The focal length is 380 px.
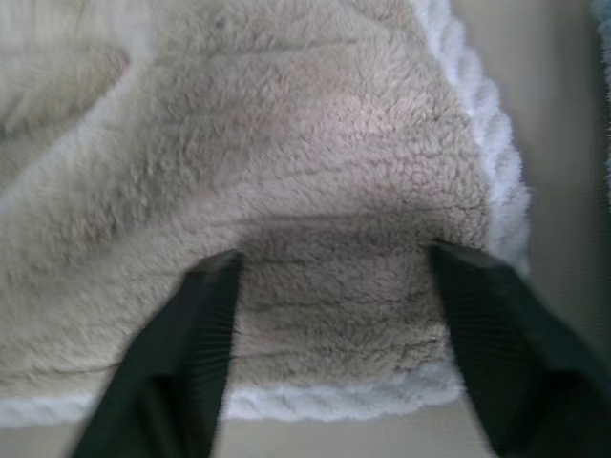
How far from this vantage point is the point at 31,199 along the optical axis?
9.2 centimetres

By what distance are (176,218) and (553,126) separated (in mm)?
100

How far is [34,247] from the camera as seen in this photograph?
0.093m

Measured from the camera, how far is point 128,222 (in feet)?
0.308

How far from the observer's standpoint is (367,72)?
0.318 ft

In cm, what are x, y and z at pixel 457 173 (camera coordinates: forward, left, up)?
(9.5, -4.0, 1.4)

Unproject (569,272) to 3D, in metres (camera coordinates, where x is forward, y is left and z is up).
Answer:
(0.093, -0.067, -0.011)

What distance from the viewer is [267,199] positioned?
0.098 meters

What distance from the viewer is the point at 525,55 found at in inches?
3.87

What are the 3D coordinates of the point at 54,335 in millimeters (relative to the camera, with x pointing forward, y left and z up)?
(97, 64, -28)

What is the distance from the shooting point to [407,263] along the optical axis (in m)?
0.097

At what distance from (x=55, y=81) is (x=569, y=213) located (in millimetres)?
141

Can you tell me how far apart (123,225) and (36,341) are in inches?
1.56

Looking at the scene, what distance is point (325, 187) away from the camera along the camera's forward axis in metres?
0.098

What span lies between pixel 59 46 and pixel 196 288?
8.6 centimetres

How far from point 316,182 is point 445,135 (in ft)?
0.115

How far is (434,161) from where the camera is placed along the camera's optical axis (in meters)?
0.095

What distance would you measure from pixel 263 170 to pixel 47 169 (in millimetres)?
54
